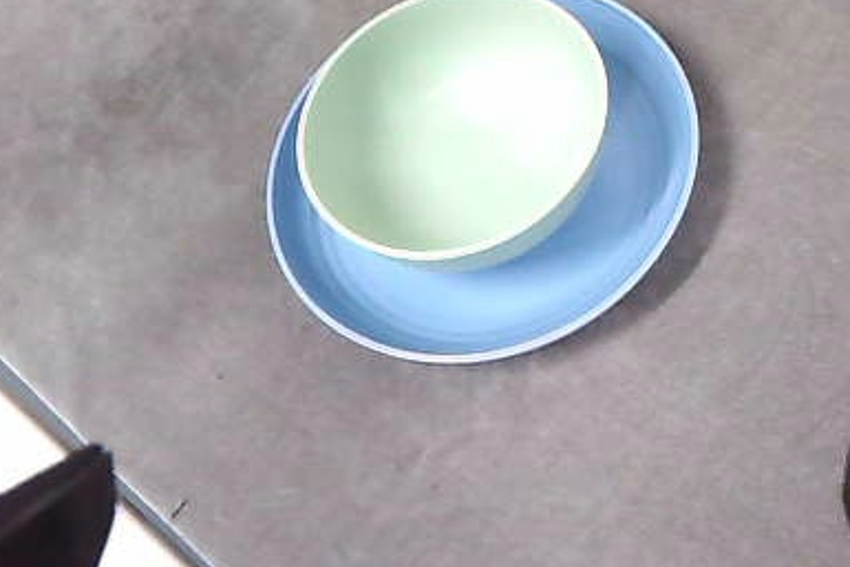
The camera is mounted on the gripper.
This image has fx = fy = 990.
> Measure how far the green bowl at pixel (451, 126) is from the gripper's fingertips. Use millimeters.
About 363 mm
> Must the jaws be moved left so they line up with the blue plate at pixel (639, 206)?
Nope
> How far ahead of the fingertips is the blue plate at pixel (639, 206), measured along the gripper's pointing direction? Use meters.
About 0.307 m
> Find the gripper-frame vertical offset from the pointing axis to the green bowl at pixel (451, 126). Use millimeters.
52 mm down
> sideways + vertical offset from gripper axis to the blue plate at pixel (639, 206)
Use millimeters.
70 mm right, 74 mm down
